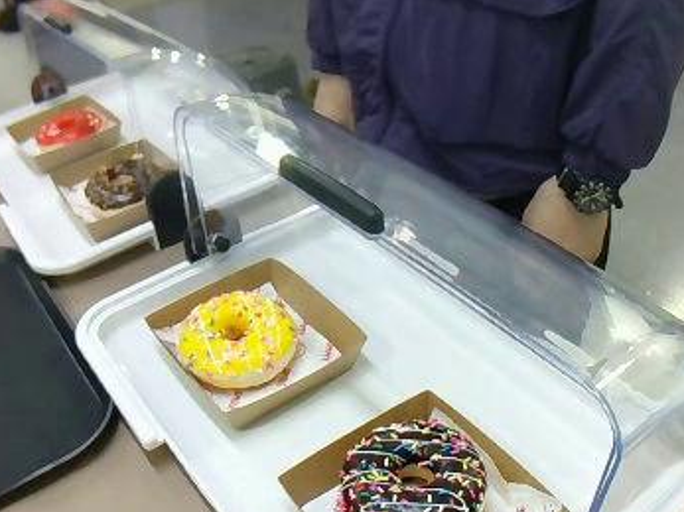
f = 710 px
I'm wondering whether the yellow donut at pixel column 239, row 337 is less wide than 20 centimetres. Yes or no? yes
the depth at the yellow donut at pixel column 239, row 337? 0.559 metres
